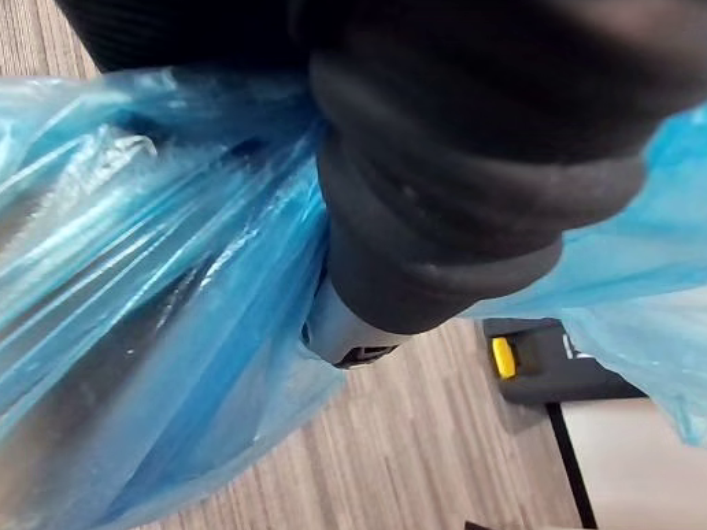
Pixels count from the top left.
By my estimate, the spot at pixel (x=529, y=215) is 0.062 m from the camera.
From where the picture was taken, the spot at pixel (x=80, y=88) is about 0.083 m away.
The spot at pixel (x=533, y=84) lies at roughly 0.047 m from the camera.
From the spot at pixel (x=80, y=88) to the spot at pixel (x=426, y=512) it is 1.069 m.
The range from the camera to the spot at pixel (x=488, y=496) is 1.107 m.
The range from the camera to the spot at pixel (x=284, y=515) is 0.704 m.
The distance from the camera to the spot at pixel (x=506, y=114) is 0.050 m.
